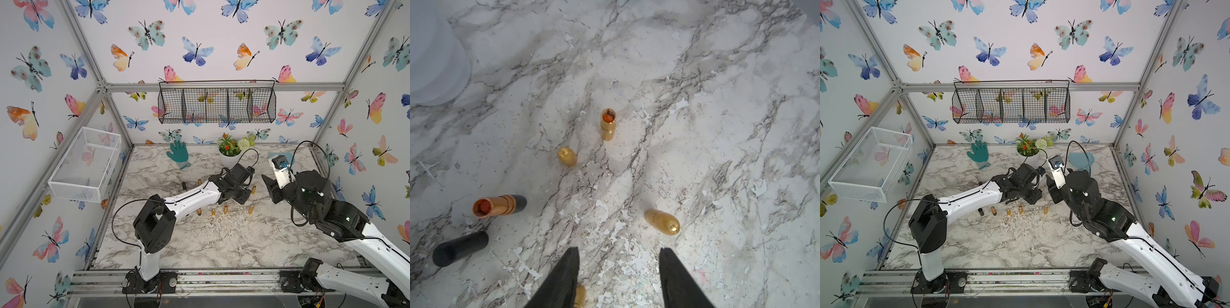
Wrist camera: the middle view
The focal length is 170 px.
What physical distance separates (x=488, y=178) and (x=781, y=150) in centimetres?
40.4

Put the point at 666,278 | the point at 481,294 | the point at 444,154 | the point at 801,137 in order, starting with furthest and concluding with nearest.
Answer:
1. the point at 801,137
2. the point at 444,154
3. the point at 481,294
4. the point at 666,278

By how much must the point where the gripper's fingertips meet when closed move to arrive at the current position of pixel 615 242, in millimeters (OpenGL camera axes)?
(-1, -49, -115)

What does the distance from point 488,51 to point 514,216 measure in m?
0.212

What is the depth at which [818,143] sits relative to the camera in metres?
0.257

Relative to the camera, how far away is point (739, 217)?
0.743 ft

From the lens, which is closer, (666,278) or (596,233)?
(666,278)

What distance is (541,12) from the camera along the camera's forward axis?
0.853 ft

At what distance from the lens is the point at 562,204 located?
21.3 cm

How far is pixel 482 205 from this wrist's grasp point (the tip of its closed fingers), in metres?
0.131

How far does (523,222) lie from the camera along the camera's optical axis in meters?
0.207

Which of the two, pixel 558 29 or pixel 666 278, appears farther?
pixel 558 29

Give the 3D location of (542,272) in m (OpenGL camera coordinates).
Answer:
(-0.084, -0.128, -0.198)

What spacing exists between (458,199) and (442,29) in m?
0.174

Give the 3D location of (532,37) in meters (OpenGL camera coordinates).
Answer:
(-0.119, 0.155, -0.251)

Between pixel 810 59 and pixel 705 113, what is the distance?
0.713ft

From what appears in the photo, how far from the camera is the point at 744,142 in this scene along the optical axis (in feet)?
0.811

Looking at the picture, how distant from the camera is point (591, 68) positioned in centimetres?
25.0

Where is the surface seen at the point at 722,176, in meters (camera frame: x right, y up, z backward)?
(0.149, -0.029, -0.235)

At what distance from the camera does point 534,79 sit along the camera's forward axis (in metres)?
0.240

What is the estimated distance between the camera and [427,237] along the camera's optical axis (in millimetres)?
197

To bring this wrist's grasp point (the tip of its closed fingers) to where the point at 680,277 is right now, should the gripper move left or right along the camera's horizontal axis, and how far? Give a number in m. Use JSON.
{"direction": "right", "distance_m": 0.024}

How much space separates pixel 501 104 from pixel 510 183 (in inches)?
3.86

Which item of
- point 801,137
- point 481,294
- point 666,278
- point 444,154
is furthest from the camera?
point 801,137

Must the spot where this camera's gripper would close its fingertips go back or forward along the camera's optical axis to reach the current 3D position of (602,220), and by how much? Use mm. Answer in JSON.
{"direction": "forward", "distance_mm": 119}

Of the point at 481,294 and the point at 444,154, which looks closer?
the point at 481,294

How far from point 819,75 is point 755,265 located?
0.307 metres
